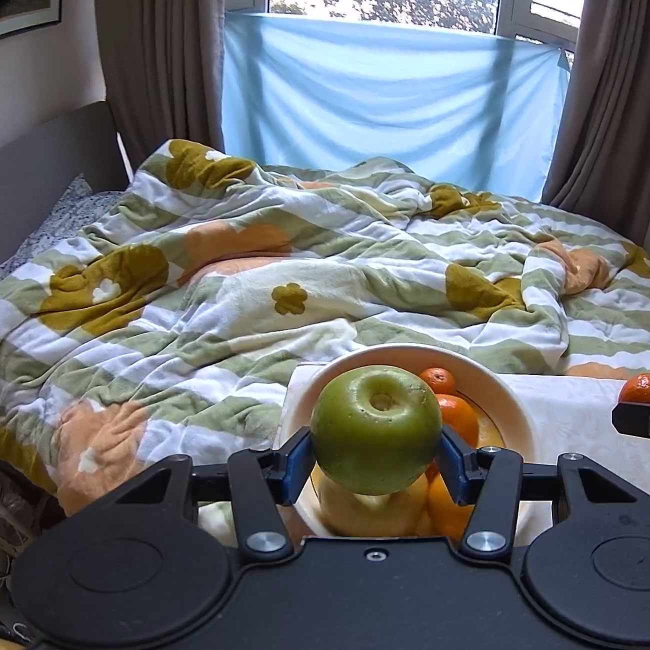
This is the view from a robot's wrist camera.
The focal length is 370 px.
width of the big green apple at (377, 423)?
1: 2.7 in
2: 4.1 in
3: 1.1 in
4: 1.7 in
4
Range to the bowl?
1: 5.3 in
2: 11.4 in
2
